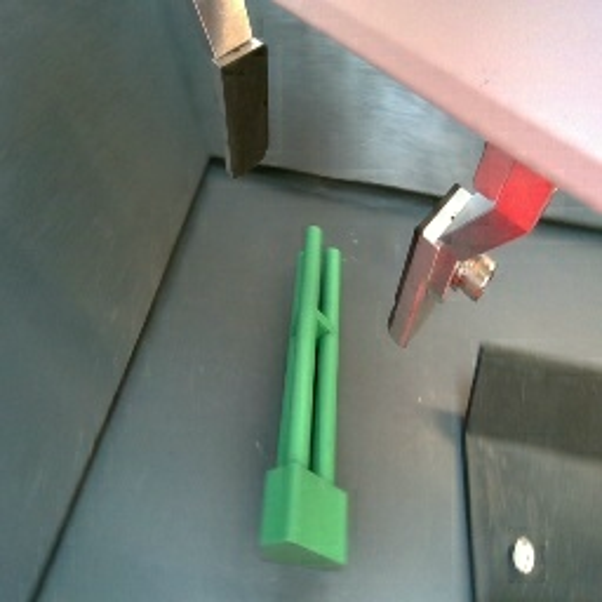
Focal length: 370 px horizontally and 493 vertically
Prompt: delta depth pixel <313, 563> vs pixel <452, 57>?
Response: Looks like 11.1 cm.

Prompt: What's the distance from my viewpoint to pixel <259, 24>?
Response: Roughly 29.6 cm.

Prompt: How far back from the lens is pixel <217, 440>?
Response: 21.4 cm or so.

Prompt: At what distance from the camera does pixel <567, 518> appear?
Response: 19.1 cm.

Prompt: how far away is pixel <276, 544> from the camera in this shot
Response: About 16.0 cm from the camera.

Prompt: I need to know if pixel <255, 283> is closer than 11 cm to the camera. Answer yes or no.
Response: no

